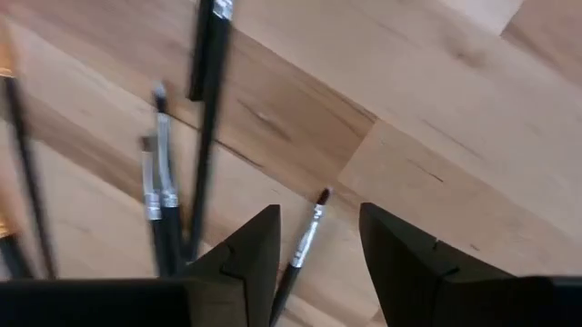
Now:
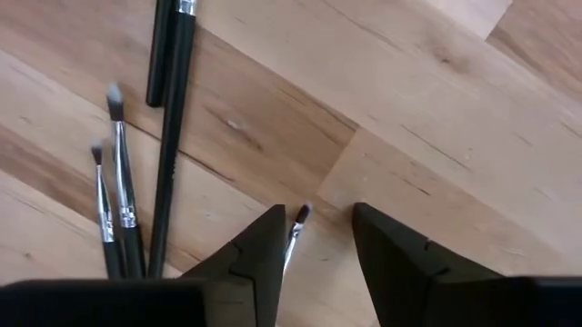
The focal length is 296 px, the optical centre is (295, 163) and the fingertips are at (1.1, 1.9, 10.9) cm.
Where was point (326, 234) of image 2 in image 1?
[345, 216]
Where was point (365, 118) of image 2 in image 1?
[383, 111]
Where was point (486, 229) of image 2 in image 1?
[499, 215]
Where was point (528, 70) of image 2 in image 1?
[542, 63]
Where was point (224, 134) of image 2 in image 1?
[255, 126]
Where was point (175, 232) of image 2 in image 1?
[211, 212]
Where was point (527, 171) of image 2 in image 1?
[540, 159]
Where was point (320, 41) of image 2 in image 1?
[343, 41]
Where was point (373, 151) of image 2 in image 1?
[390, 140]
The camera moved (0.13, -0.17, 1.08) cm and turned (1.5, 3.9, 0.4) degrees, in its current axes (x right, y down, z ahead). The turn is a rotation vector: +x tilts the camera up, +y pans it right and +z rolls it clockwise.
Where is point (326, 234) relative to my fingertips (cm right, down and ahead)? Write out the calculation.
Match in image 1: (345, 216)
Lens distortion: small
With the camera's turn undone = (345, 216) rotated by (-1.5, -3.9, -0.4) degrees = (325, 223)
Parallax in y = 223 − 234 = -11 px
Pixels from centre = 223 − 163 = 60 px
Depth = (focal length × move down − pixels from centre × move ahead) / parallax = (296 × (-0.17) − 60 × 1.08) / (-11) = (-50.32 − 64.8) / (-11) = -115.12 / (-11) = 10.5 cm
Right of the camera = (x − centre x) × depth / focal length = (326 − 295) × 10.5 / 296 = 1.1 cm
Down from the camera = (y − centre y) × depth / focal length = (234 − 163) × 10.5 / 296 = 2.5 cm
Offset = (right, down, depth) − fingertips = (1.1, 2.5, 10.5) − (1.1, 1.9, 10.9) = (0.0, 0.6, -0.4) cm
Between the fingers? yes
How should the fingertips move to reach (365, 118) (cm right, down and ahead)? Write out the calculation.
Match in image 1: (383, 111)
Lens distortion: small
With the camera's turn undone = (383, 111) rotated by (-1.5, -3.9, -0.4) degrees = (361, 119)
Parallax in x = 361 − 365 = -4 px, too small to triangulate
Depth by eye ≈ 9.8 cm
Right of the camera = (x − centre x) × depth / focal length = (365 − 295) × 9.8 / 296 = 2.3 cm
Down from the camera = (y − centre y) × depth / focal length = (118 − 163) × 9.8 / 296 = -1.5 cm
Offset = (right, down, depth) − fingertips = (2.3, -1.5, 9.8) − (1.1, 1.9, 10.9) = (1.2, -3.4, -1.1) cm
Between the fingers? no
